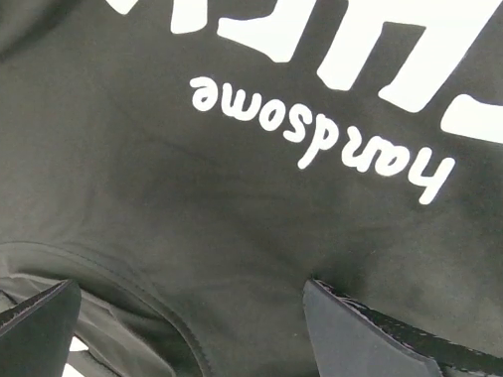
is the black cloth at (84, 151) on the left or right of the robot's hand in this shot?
left
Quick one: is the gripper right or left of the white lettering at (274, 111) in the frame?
left
